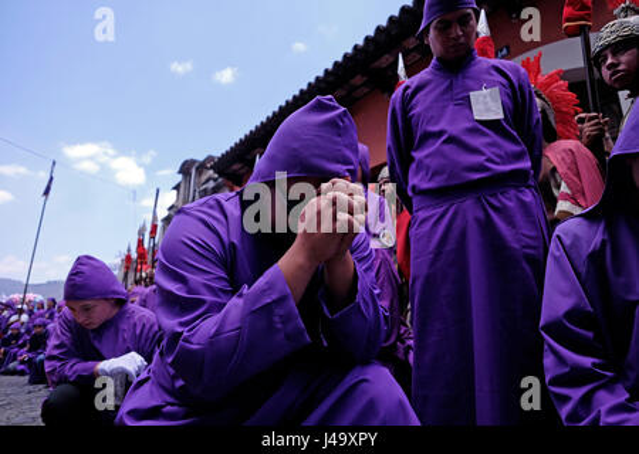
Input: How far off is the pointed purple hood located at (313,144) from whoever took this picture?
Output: 1.33 meters
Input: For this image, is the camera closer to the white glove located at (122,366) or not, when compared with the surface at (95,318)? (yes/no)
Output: yes
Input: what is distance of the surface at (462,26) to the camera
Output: 2.01 meters
